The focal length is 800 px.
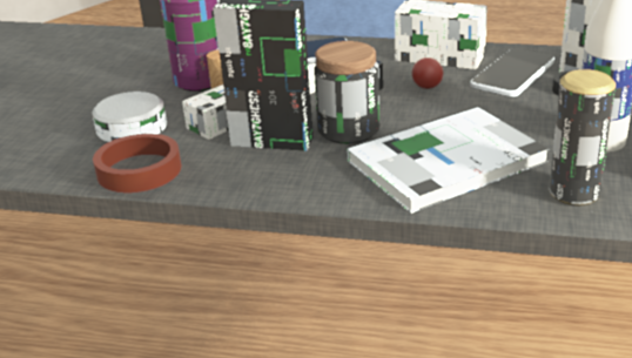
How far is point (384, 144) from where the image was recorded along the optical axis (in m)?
0.91

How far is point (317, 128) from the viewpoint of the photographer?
0.97 meters

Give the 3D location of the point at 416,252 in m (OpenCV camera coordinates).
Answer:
(0.239, 0.176, 1.885)

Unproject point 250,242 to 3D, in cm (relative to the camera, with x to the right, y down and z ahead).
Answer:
(-15.8, 15.5, 196.6)

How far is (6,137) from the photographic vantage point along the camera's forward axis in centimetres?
101.8

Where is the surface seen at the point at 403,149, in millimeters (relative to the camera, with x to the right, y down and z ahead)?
(100, -33, 900)

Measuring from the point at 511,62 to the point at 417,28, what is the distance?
0.14 m

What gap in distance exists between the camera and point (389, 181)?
843 millimetres

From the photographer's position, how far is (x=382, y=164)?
2.866 ft

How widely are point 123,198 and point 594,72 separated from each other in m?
0.51

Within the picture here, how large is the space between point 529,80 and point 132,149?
1.727ft

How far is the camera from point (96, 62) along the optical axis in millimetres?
1215

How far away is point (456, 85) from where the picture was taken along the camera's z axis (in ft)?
3.54

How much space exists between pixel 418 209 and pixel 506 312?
3.103 ft

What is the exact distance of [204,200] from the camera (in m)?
0.86

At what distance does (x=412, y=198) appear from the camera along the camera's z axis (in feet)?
2.66
